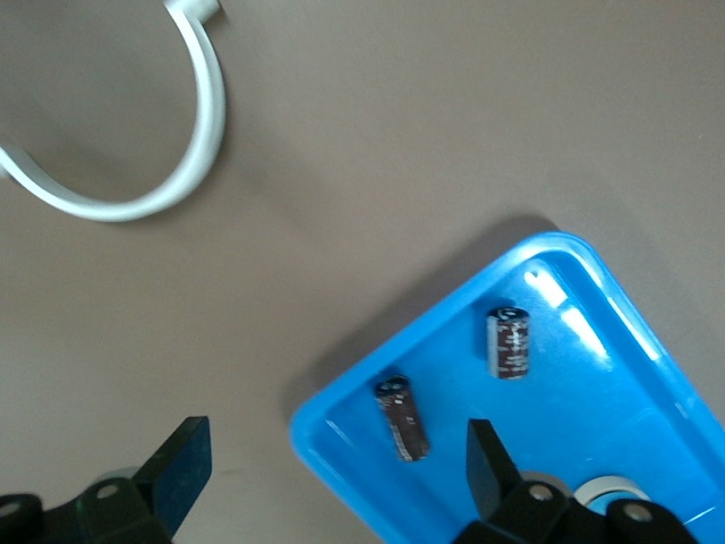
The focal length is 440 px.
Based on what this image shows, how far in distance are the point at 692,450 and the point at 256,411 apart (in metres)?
0.360

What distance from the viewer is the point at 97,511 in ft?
0.318

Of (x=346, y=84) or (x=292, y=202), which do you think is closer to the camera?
(x=346, y=84)

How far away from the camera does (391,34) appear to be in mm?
285

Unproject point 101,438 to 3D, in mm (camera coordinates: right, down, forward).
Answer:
(-230, 140, 378)

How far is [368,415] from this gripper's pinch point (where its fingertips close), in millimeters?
205

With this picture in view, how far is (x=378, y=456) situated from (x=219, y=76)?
12.40 inches

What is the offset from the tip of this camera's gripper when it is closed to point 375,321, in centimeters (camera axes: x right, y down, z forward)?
(1.8, -2.8, 17.6)

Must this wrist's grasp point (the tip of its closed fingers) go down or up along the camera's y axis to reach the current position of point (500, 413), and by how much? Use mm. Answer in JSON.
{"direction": "down", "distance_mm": 48}

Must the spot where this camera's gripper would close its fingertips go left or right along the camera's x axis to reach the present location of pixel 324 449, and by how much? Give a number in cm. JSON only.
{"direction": "left", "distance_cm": 2.3}

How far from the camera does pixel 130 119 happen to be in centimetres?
30.4

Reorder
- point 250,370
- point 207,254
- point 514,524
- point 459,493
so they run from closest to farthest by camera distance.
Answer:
point 514,524
point 207,254
point 250,370
point 459,493

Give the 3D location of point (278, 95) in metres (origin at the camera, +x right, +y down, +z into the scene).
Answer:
(-0.060, -0.123, 0.297)

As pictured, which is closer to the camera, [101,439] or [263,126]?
[263,126]

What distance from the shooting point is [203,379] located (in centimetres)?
35.9

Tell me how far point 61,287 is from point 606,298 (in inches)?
15.89

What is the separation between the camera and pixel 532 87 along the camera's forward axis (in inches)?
11.44

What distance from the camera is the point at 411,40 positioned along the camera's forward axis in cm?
28.5

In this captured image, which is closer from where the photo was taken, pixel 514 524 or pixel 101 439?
pixel 514 524

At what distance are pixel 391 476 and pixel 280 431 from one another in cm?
10.2

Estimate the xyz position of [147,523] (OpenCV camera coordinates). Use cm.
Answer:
(-4.4, 4.9, 8.7)

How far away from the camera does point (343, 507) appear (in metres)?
0.390

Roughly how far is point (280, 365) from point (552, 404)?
0.221 meters

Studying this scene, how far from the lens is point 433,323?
300 millimetres

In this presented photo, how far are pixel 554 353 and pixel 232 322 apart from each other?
25.2cm

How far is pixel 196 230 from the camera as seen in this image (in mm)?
324

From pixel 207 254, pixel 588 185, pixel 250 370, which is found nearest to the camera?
pixel 588 185
